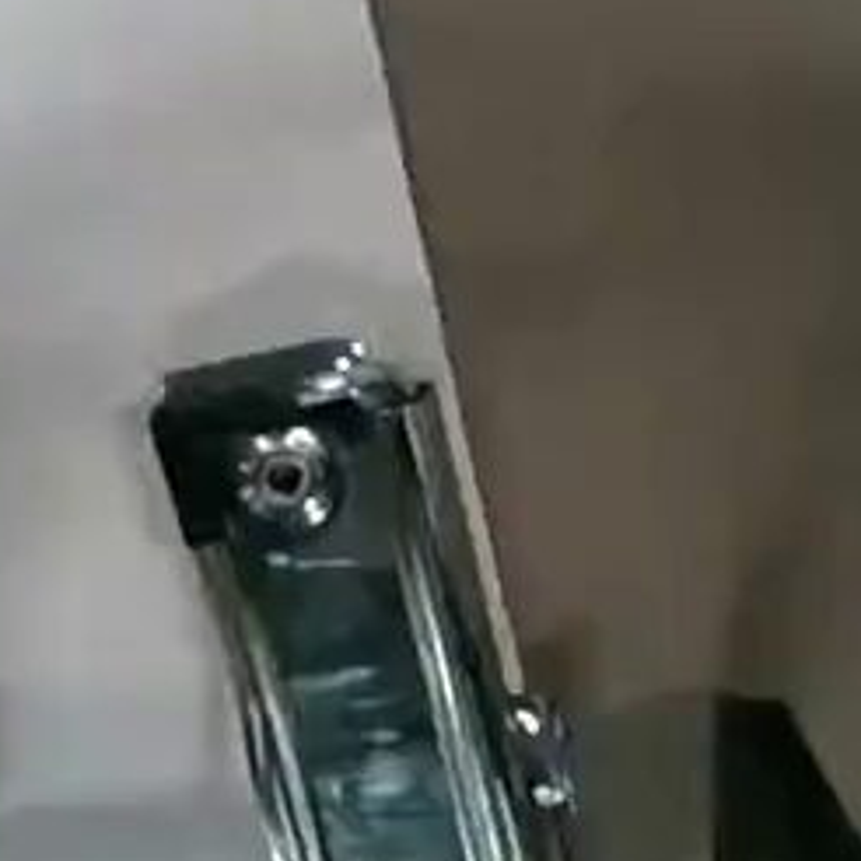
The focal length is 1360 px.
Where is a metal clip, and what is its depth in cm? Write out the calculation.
Location: (351, 726)
Edge pixels: (251, 776), (527, 697)
Span in pixels = √((527 − 251)² + (776 − 697)²) = 287 px
Real span ≈ 3.0 cm
Distance = focal length × real span ÷ span in pixels = 1360 × 3.0 ÷ 287 = 14.2 cm
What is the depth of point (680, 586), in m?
0.146
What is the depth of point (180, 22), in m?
0.131
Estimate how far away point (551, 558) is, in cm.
14.5
